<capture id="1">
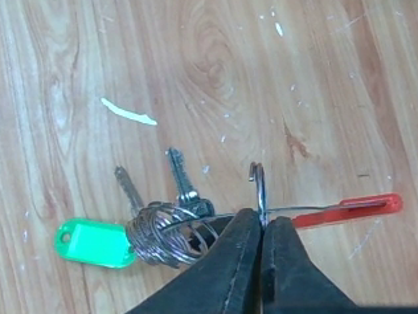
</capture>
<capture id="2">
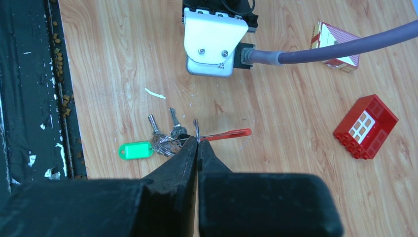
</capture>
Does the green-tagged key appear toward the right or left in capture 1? left
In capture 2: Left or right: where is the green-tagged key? left
